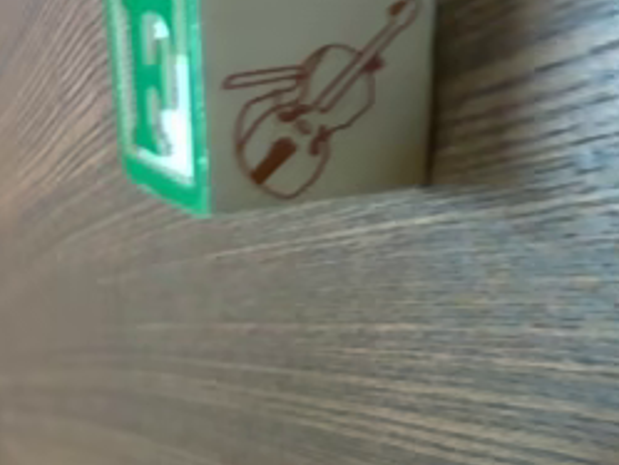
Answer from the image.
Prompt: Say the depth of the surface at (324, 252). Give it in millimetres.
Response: About 133 millimetres.

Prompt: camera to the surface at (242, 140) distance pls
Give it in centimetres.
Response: About 9.2 centimetres.

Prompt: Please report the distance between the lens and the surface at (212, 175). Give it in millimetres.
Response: About 91 millimetres.

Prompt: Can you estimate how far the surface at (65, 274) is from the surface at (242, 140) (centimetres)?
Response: About 22.1 centimetres.

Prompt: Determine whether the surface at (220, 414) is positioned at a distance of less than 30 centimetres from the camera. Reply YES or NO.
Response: YES.

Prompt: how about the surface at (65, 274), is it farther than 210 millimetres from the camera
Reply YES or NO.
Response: YES.

